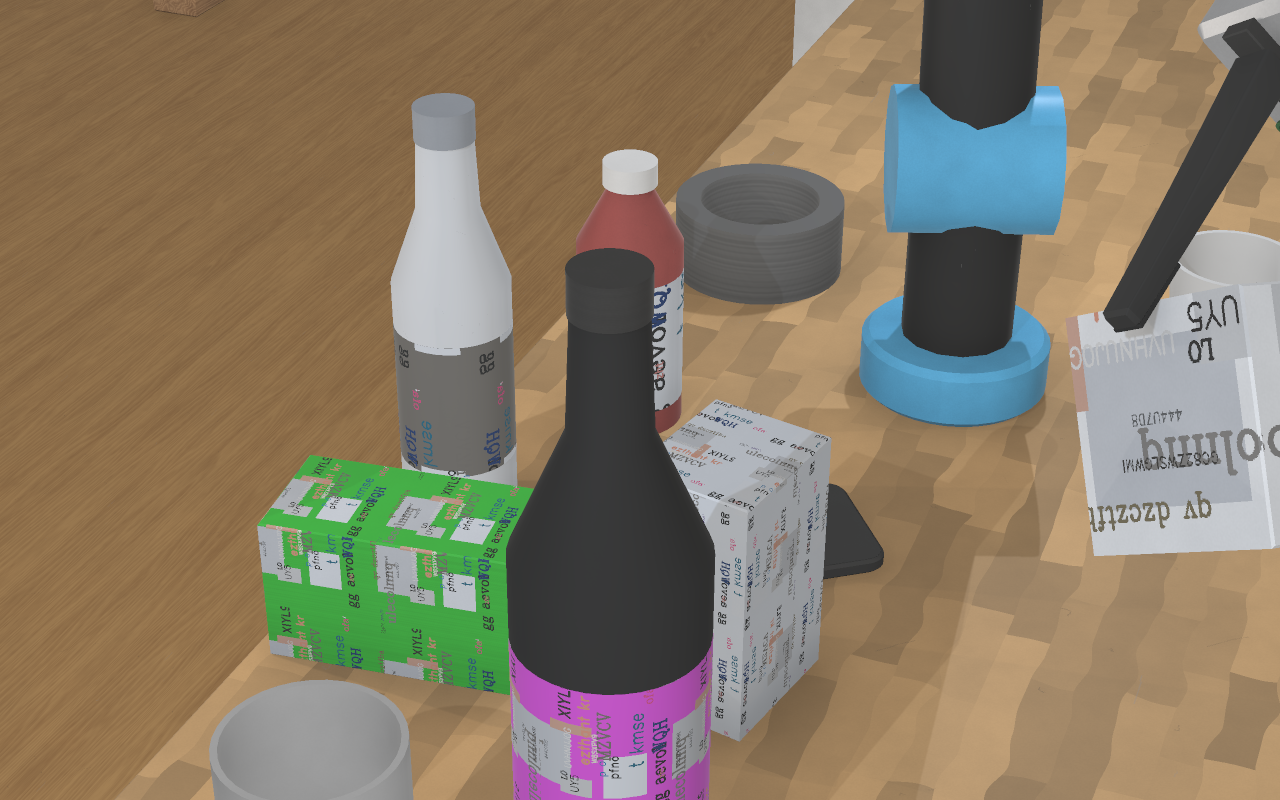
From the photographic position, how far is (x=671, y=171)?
11.020 feet

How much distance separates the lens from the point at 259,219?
320.3 cm

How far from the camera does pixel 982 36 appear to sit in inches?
43.95

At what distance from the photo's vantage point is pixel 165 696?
2.221 m

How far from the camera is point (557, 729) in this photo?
2.529 ft

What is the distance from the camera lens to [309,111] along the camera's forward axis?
355.9 cm

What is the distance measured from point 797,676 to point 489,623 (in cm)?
14.8

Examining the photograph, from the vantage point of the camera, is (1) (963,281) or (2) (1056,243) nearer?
(1) (963,281)

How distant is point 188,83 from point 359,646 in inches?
110.87

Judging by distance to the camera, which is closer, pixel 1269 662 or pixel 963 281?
pixel 1269 662

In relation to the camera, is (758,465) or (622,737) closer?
(622,737)

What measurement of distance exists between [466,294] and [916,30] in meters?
0.814

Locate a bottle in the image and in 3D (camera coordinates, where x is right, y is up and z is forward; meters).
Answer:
(610, 574), at (-0.010, -0.060, 0.736)

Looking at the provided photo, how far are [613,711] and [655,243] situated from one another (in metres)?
0.427

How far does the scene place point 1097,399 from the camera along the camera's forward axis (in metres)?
0.659

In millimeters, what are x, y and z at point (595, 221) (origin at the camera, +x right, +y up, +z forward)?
(-24, 96, 1145)

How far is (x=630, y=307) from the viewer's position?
70.5cm

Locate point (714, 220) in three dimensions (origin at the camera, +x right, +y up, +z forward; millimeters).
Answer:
(46, 112, 1323)
